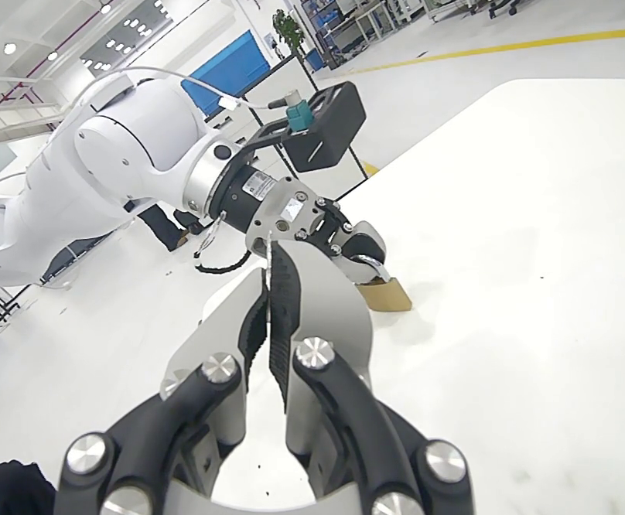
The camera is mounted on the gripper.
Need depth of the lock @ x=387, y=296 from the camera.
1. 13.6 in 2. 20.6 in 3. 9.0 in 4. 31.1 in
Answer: 1
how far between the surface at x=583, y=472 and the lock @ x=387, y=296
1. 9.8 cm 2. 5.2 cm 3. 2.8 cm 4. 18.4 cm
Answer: 4
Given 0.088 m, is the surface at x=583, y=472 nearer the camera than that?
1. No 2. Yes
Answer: 1
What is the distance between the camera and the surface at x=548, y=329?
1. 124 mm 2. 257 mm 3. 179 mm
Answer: 2
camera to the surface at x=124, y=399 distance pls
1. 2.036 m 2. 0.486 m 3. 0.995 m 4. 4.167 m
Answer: 1
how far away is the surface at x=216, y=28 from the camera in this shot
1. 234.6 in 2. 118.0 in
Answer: 1
